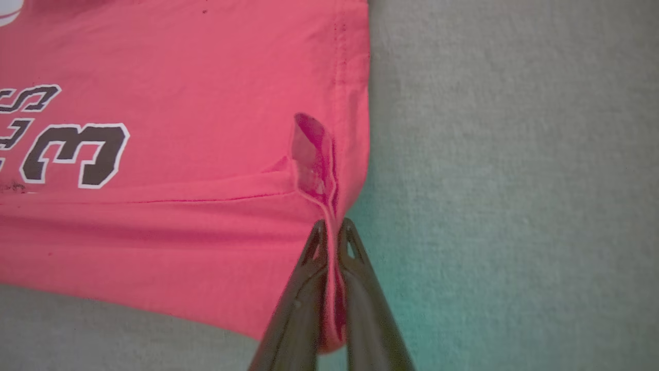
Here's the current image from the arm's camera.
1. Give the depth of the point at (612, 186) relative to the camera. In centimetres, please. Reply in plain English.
Relative to the camera, the point at (612, 186) sits at a depth of 12.2 cm.
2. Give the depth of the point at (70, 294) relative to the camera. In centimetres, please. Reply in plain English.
Relative to the camera, the point at (70, 294) sits at a depth of 13.9 cm.
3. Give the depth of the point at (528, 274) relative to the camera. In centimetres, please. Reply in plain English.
Relative to the camera, the point at (528, 274) sits at a depth of 11.9 cm.
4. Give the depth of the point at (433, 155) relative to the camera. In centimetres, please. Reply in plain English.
Relative to the camera, the point at (433, 155) sits at a depth of 13.3 cm.
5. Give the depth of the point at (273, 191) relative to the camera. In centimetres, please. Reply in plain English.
Relative to the camera, the point at (273, 191) sits at a depth of 12.2 cm.
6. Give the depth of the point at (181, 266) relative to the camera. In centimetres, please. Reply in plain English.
Relative to the camera, the point at (181, 266) sits at a depth of 12.7 cm.
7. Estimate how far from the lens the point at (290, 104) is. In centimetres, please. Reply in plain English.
The camera sees the point at (290, 104) at a depth of 14.1 cm.
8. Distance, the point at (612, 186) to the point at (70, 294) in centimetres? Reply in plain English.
The actual distance between the point at (612, 186) and the point at (70, 294) is close to 30.0 cm.
